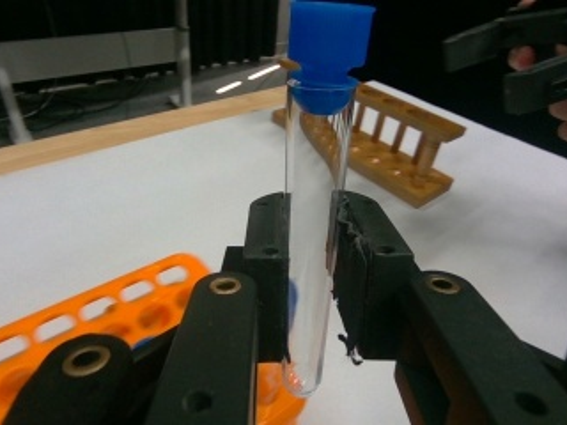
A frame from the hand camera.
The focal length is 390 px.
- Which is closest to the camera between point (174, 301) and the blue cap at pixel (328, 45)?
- The blue cap at pixel (328, 45)
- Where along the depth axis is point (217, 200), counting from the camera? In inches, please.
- 15.0 inches
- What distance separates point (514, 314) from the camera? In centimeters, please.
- 30.6 centimeters
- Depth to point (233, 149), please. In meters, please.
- 0.464 meters
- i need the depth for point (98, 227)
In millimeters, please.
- 331 millimeters
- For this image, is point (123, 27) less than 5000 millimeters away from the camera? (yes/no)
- Yes
